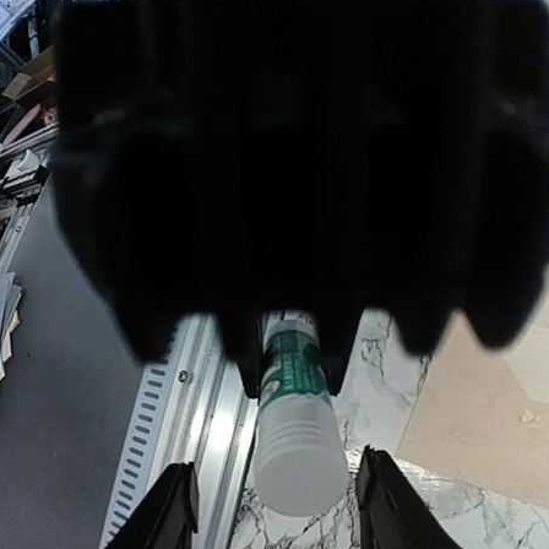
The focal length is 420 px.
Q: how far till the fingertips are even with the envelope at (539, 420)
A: 3 in
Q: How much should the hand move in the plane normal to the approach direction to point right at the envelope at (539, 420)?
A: right: 7 in and down: 4 in
